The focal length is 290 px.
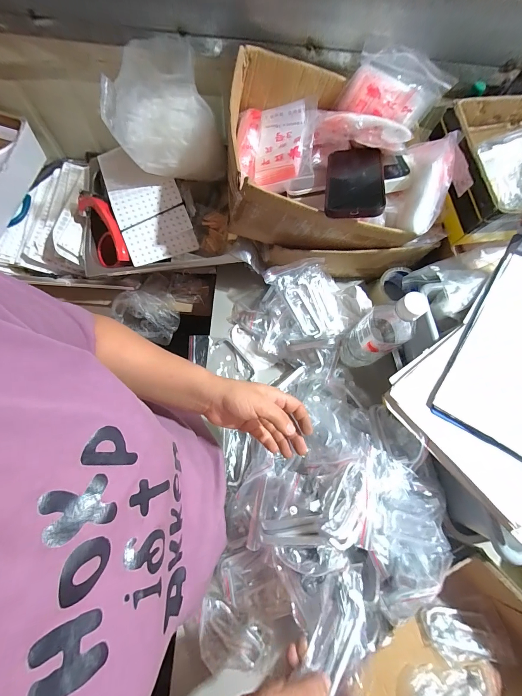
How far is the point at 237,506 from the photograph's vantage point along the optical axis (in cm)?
44.9

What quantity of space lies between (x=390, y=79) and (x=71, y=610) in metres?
0.715

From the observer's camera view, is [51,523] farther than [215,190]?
No

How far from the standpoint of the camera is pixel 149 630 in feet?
0.705

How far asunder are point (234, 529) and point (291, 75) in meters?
0.739

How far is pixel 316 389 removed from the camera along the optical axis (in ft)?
1.659

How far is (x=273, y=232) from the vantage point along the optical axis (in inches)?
19.41

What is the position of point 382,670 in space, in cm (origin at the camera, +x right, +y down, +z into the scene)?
(18.0, 47.8, 43.6)

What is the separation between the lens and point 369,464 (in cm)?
38.7

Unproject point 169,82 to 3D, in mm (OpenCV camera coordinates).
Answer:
(-144, -417, 463)

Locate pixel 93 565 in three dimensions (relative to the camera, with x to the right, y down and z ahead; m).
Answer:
(-0.110, 0.143, 0.194)

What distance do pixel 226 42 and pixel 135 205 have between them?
0.971ft

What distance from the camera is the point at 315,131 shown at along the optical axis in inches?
18.52

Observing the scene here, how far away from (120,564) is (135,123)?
1.959ft

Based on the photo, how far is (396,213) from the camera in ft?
1.561

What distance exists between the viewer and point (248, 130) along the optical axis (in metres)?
0.511

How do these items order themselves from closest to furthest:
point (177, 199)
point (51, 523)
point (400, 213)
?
point (51, 523) < point (400, 213) < point (177, 199)

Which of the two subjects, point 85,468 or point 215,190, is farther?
point 215,190

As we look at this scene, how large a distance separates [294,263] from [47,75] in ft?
1.811

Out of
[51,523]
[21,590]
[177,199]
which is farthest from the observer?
[177,199]

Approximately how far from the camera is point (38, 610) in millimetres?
167

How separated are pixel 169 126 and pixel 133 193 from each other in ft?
0.447
